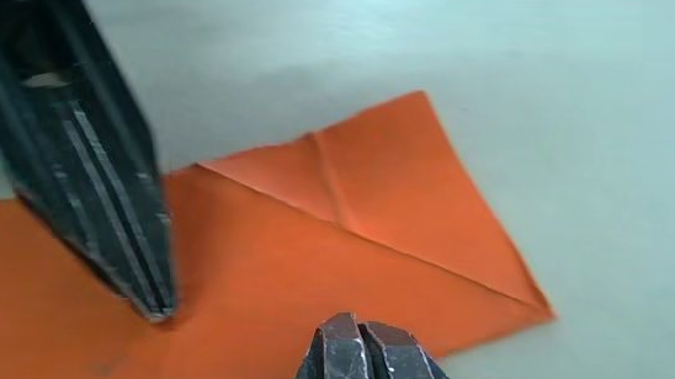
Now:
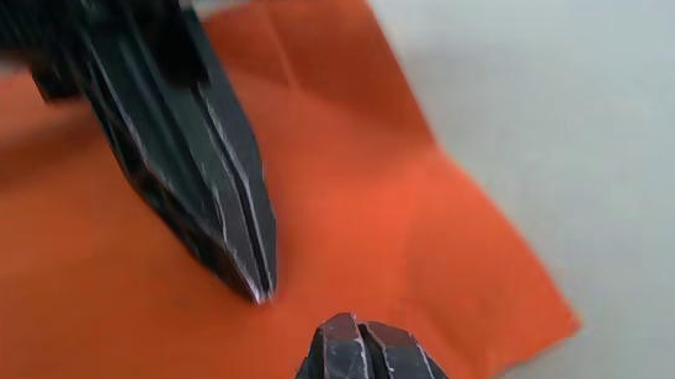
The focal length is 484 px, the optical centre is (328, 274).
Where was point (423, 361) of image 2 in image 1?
on the gripper
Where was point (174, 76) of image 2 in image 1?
moved
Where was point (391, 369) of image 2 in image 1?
on the gripper
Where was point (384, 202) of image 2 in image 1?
out of view
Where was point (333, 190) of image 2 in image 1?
out of view
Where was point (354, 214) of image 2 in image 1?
out of view
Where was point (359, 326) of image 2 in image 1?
on the gripper
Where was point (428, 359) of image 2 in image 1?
on the gripper
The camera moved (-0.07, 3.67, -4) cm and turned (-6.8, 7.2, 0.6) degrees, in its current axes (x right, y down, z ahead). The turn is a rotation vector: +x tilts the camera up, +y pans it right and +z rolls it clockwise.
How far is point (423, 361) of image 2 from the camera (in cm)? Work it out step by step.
Match in image 1: it moves with the camera, so can't triangulate
Estimated depth ≈ 7.3 cm
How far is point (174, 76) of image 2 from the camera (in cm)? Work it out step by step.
Match in image 1: it moved, so can't triangulate
Estimated depth ≈ 11.5 cm
